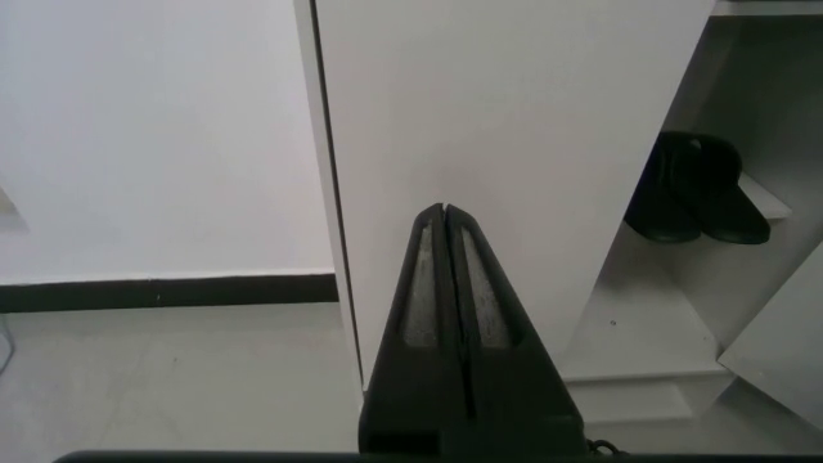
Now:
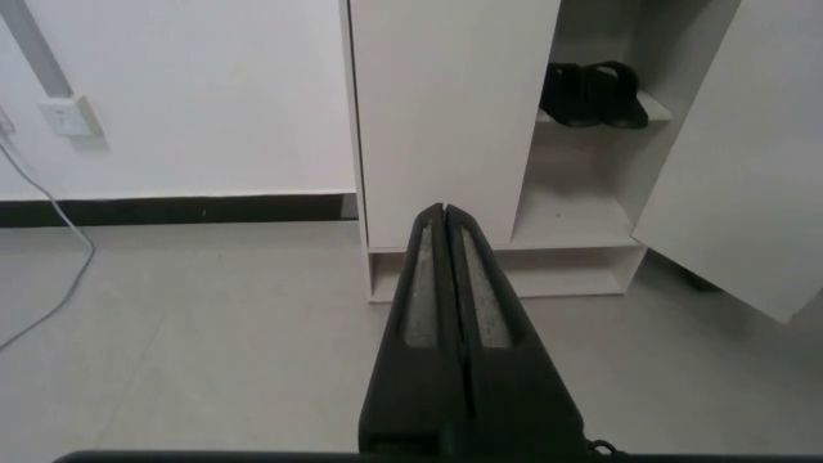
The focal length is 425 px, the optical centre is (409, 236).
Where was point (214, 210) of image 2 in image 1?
[167, 293]
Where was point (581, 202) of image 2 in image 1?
[641, 301]
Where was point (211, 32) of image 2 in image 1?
[141, 86]
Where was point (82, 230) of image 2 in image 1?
[4, 318]
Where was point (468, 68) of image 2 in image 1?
[511, 180]
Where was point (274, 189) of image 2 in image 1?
[242, 270]
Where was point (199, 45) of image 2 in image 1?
[127, 102]
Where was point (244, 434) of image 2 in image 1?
out of view
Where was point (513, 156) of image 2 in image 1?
[570, 286]
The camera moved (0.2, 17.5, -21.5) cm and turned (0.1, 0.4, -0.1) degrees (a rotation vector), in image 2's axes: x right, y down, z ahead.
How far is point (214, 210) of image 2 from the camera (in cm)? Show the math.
Same point in image 1: (167, 293)
Lens distortion: small
Corrected for the turn = (167, 293) rotated by (-0.1, -0.4, 0.1) degrees = (163, 294)
Shift in y = 294 - 210 = 84 px
Pixels from centre = 294 - 236 = 58 px
Depth = (focal length × move down - pixels from centre × move ahead) / shift = (425 × 17.5 - 58 × (-21.5)) / 84 = (7437.5 - (-1247)) / 84 = 8684.5 / 84 = 103.4 cm
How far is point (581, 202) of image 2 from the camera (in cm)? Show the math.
Same point in image 1: (641, 301)
Lens distortion: small
Corrected for the turn = (641, 301) rotated by (-0.1, -0.4, 0.1) degrees = (637, 302)
Shift in y = 302 - 202 = 100 px
Pixels from centre = 302 - 236 = 66 px
Depth = (focal length × move down - pixels from centre × move ahead) / shift = (425 × 17.5 - 66 × (-21.5)) / 100 = (7437.5 - (-1419)) / 100 = 8856.5 / 100 = 88.6 cm
